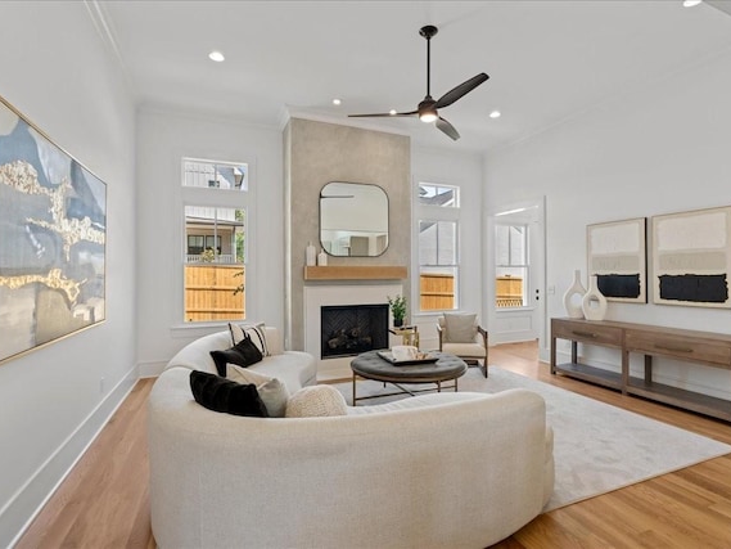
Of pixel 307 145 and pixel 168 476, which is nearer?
pixel 168 476

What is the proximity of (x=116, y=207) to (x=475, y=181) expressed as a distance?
17.9 feet

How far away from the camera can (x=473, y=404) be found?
1764 millimetres

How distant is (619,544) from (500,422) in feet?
2.90

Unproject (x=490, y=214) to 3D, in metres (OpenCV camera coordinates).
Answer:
(2.18, -1.05, 6.87)

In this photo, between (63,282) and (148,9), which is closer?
(63,282)

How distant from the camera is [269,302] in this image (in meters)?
5.67

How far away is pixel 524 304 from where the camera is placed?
24.8 ft

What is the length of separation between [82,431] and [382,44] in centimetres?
403

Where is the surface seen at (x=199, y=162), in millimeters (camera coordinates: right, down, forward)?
(-2231, -1512, 5481)

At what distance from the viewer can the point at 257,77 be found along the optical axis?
4.40 m

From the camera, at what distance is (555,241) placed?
559cm

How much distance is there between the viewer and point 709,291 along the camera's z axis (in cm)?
377

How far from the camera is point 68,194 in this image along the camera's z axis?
8.82ft

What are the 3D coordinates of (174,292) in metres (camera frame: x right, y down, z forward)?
(-2.48, 0.23, 5.29)

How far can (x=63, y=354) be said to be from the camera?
2.67 metres

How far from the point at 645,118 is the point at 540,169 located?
62.1 inches

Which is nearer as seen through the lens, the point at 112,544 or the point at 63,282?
the point at 112,544

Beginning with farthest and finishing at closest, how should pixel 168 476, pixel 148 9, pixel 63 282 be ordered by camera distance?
1. pixel 148 9
2. pixel 63 282
3. pixel 168 476

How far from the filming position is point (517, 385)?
4.56m

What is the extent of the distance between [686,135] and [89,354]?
5.91 metres

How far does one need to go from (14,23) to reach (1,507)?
2.35 m

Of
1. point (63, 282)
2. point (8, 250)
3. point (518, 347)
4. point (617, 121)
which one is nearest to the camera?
point (8, 250)
